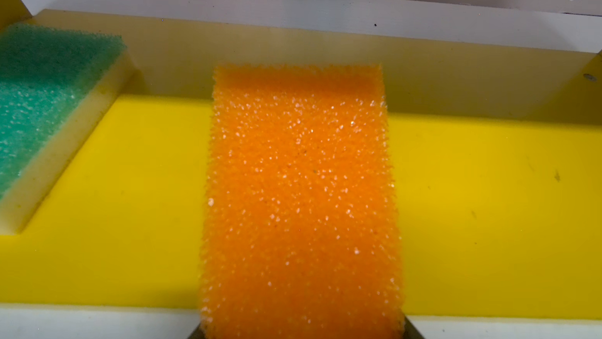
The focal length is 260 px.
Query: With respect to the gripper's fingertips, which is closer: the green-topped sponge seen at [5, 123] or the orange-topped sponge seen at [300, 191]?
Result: the orange-topped sponge
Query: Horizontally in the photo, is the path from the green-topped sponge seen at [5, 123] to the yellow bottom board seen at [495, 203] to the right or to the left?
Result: right
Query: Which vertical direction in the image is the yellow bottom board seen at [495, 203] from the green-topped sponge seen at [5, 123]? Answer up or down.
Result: down
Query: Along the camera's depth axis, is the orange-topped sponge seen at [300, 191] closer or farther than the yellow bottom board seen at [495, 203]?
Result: closer
